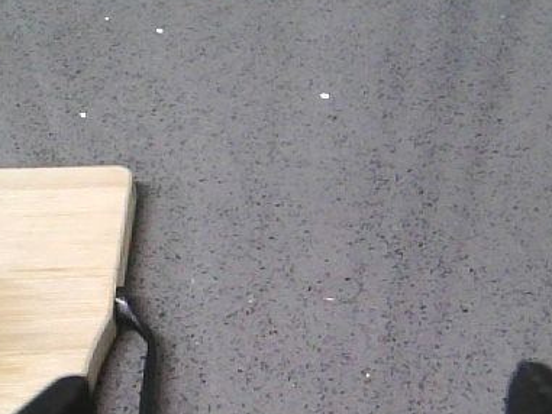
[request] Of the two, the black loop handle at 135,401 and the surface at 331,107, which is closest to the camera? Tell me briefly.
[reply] Pretty sure it's the black loop handle at 135,401.
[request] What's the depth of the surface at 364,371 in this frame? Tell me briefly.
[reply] Around 32.3 centimeters.
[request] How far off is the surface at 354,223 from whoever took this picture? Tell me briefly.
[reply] 38.6 centimeters, roughly.
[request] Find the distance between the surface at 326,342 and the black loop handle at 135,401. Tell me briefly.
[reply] About 9.1 centimeters, straight-line.
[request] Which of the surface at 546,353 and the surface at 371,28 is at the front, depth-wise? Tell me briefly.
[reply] The surface at 546,353, it seems.
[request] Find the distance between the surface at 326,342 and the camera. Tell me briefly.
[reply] About 33.4 centimeters from the camera.
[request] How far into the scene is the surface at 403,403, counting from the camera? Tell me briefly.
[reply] It's 31.1 centimeters away.
